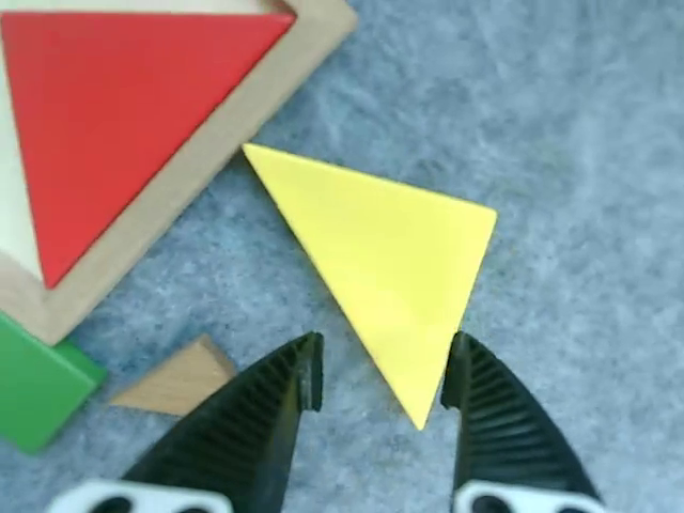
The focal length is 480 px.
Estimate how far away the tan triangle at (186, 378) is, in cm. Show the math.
Actual size ~ 2.8 cm
Edge pixels: (142, 410), (223, 353)
Size in pixels = sqrt((223 - 142)**2 + (410 - 353)**2) = 99 px
Distance from the camera = focal length * actual size / size in pixels = 480 * 2.8 / 99 = 13.6 cm
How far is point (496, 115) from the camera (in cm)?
12.9
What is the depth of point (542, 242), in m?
0.139
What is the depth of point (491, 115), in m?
0.129
